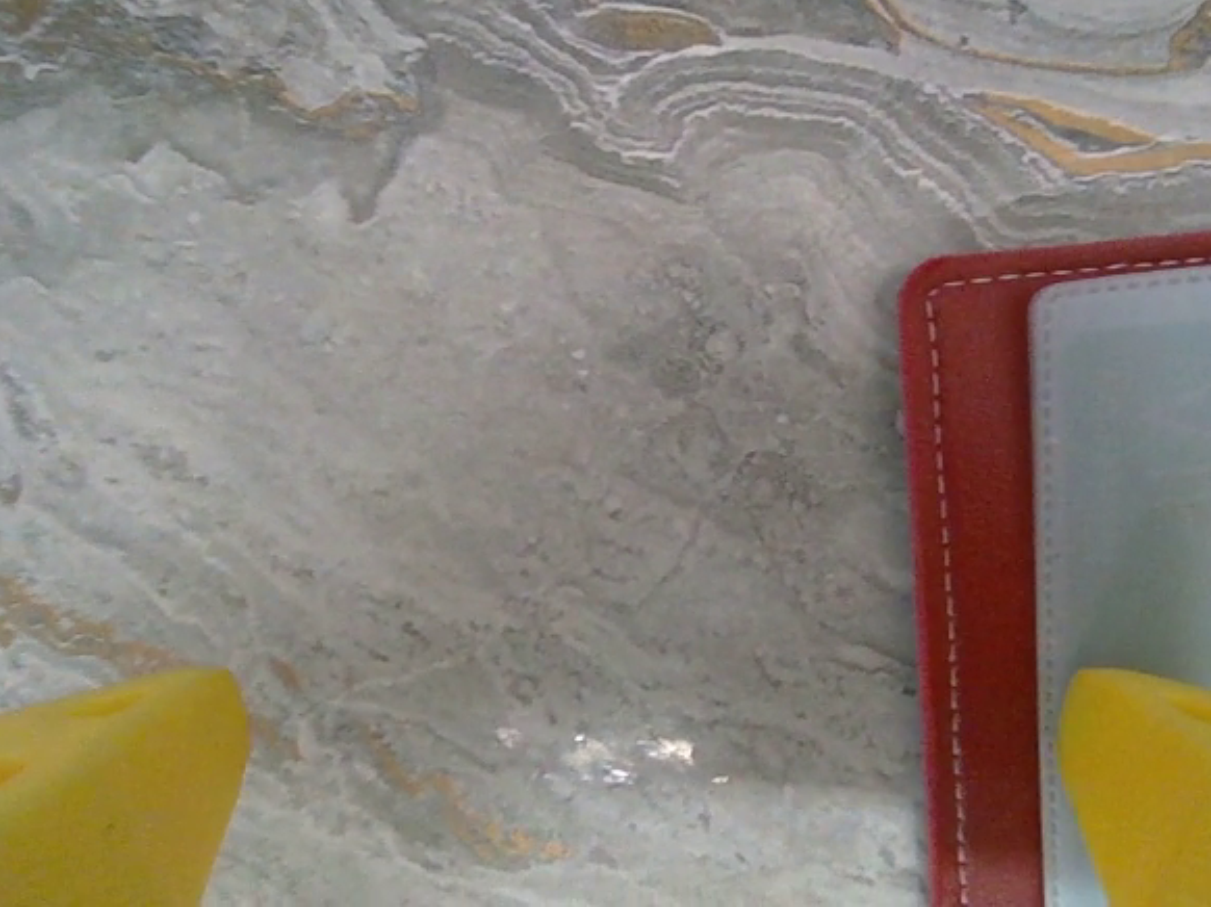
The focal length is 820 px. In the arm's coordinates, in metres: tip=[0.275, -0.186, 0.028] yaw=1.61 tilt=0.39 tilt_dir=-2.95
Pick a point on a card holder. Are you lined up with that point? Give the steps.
Card holder: at (1162, 371)
Going straight down, the gripper lands at: (656, 670)
Offset right in the image ≈ 0.060 m
Offset up in the image ≈ 0.039 m
Image right, in the arm's axes = (cos(yaw), sin(yaw)) = (cos(1.61), sin(1.61)) = (-0.039, 0.999)
Image up, in the arm's axes = (-sin(yaw), cos(yaw)) = (-0.999, -0.039)
Move = offset right × image right + offset up × image up = 0.060 × (-0.039, 0.999) + 0.039 × (-0.999, -0.039) = (-0.041, 0.058) m
Goal = tip + move = (0.275, -0.186) + (-0.041, 0.058) = (0.234, -0.128) m
Distance to move = √((-0.041)² + 0.058²) = 0.071 m
Lined up (within 0.02 m)? 0.071 ≥ 0.02, so no
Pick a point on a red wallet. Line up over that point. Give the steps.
Red wallet: at (964, 302)
Going straight down, the gripper lands at: (656, 670)
Offset right in the image ≈ 0.037 m
Offset up in the image ≈ 0.048 m
Image right, in the arm's axes = (cos(yaw), sin(yaw)) = (cos(1.61), sin(1.61)) = (-0.039, 0.999)
Image up, in the arm's axes = (-sin(yaw), cos(yaw)) = (-0.999, -0.039)
Move = offset right × image right + offset up × image up = 0.037 × (-0.039, 0.999) + 0.048 × (-0.999, -0.039) = (-0.049, 0.035) m
Goal = tip + move = (0.275, -0.186) + (-0.049, 0.035) = (0.226, -0.151) m
Distance to move = √((-0.049)² + 0.035²) = 0.060 m
Lined up already (within 0.02 m)? 0.060 ≥ 0.02, so no
